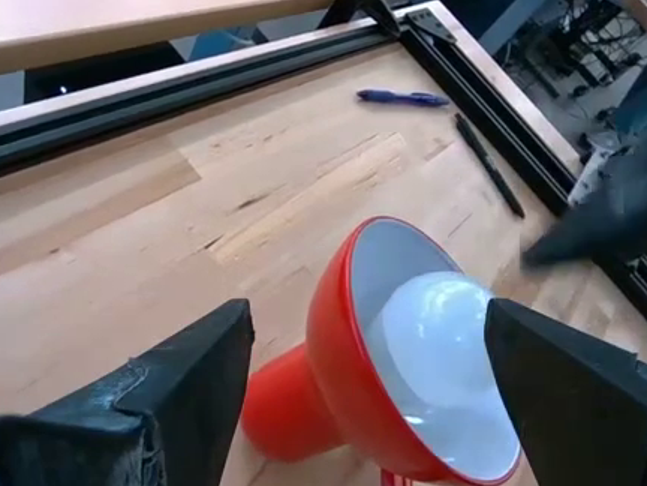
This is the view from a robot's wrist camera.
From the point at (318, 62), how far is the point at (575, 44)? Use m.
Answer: ~3.083 m
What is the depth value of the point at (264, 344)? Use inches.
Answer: ~12.5 in
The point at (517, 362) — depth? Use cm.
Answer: ~9.2 cm
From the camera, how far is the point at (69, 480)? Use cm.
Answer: ~4.5 cm
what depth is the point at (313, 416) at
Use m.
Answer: ~0.227 m
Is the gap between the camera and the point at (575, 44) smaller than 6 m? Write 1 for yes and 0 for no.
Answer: 1
